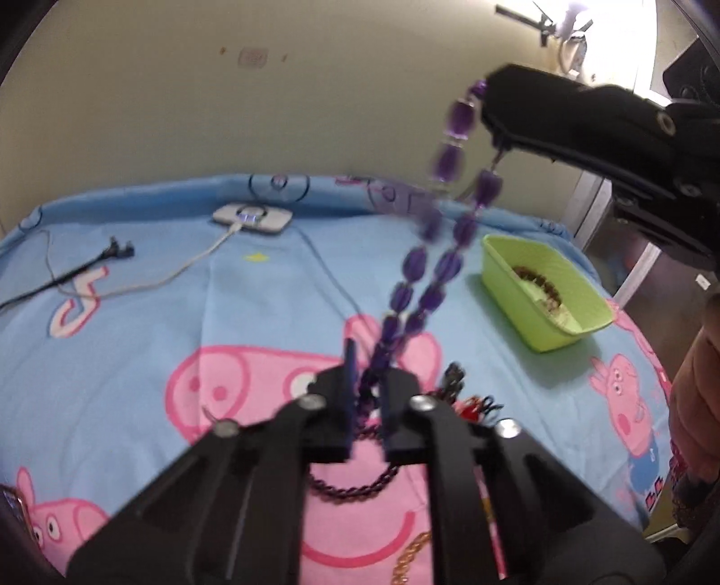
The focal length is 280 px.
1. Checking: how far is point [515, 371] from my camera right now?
Approximately 22.8 cm.
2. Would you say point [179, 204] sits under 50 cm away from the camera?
yes
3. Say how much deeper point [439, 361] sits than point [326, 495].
Point [439, 361] sits 9.7 cm further back.
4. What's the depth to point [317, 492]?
Around 12.7 cm.
